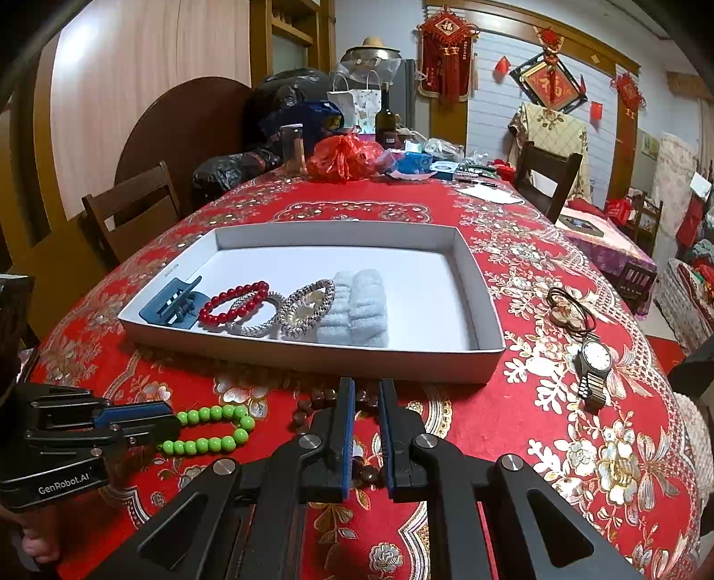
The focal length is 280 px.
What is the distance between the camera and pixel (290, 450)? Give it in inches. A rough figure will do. 3 in
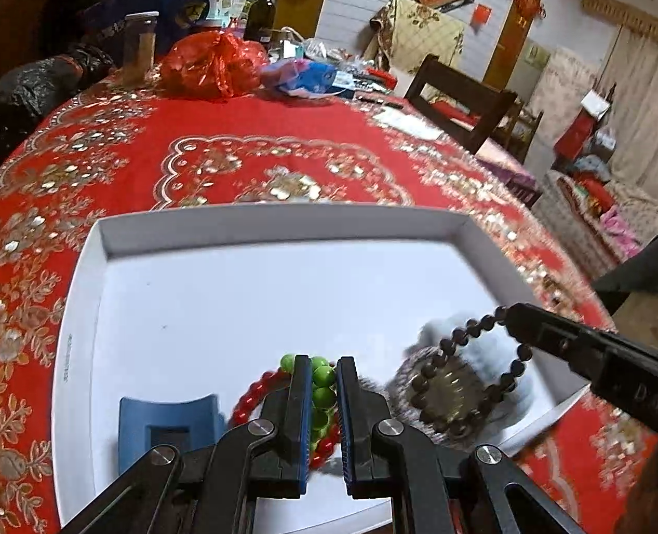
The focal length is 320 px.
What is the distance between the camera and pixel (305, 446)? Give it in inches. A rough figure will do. 3 in
